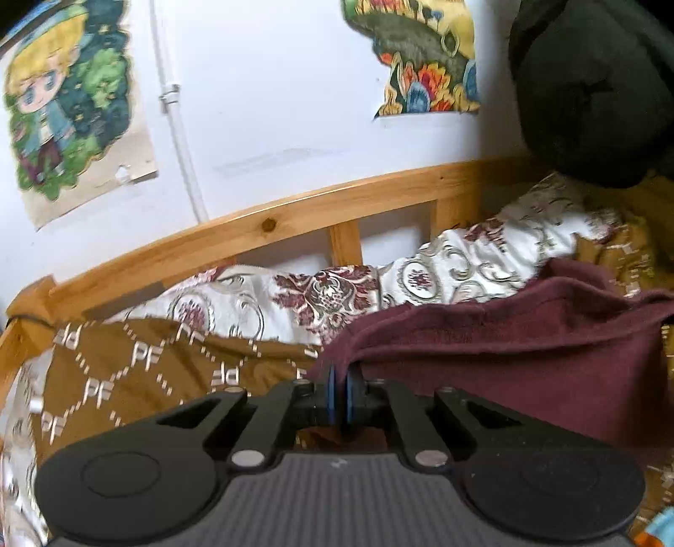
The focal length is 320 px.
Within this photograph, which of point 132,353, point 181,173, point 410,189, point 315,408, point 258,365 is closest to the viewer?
point 315,408

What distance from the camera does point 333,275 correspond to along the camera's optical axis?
0.471m

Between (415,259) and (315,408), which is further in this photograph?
(415,259)

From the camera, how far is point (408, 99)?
455 mm

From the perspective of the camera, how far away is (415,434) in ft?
0.225

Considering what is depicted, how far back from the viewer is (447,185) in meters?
0.483

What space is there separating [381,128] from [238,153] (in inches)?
9.27

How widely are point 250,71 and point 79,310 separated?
447 mm

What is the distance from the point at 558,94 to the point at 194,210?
1.734 feet

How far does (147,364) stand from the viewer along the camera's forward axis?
285mm

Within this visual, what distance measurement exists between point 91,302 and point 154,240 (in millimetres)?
144

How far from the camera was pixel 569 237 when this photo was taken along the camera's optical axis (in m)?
0.406

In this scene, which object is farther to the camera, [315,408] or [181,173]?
[181,173]

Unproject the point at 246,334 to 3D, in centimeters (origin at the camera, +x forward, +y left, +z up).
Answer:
(38.5, 11.9, -5.1)

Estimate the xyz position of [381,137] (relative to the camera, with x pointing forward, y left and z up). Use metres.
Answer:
(0.475, -0.069, 0.262)

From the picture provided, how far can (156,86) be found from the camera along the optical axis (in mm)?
316

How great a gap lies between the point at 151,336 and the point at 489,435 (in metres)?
0.341

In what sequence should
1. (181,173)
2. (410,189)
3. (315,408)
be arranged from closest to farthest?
(315,408), (181,173), (410,189)

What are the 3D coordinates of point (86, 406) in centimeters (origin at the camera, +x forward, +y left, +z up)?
(21.9, 25.0, -11.1)

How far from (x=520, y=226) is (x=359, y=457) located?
518 mm

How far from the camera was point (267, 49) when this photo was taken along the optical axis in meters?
0.346

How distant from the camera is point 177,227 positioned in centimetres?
43.5

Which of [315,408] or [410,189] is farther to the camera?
[410,189]
